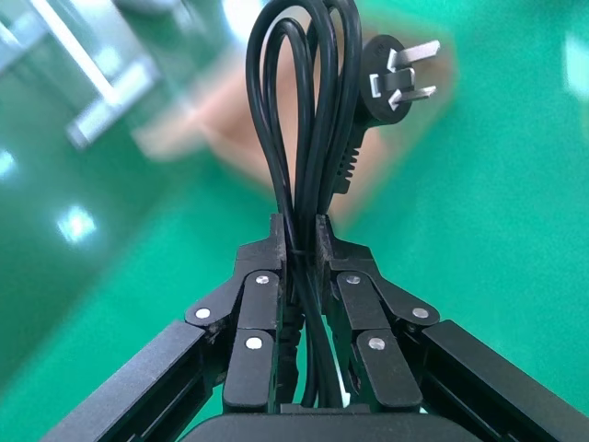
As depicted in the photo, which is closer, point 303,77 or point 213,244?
point 303,77

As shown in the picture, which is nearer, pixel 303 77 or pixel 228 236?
pixel 303 77

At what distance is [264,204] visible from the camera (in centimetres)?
49.5

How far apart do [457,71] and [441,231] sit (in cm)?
24.5

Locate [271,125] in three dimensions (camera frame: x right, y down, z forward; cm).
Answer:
(-0.9, -3.9, 16.5)

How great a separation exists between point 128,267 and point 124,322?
2.73 inches

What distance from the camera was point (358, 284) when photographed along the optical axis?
0.120 m

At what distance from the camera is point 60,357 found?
1.452ft

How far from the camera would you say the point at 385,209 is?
0.467 m

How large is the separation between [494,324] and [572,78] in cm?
34.0

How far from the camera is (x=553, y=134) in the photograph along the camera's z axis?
478 millimetres

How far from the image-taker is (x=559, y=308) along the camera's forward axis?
38.6 centimetres

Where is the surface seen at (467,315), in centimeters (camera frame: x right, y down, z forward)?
(16.8, 9.2, 39.5)

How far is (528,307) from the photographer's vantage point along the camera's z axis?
1.282 ft

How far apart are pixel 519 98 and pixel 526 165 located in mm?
104

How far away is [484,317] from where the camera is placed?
0.393 m

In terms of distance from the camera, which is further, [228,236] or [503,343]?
[228,236]
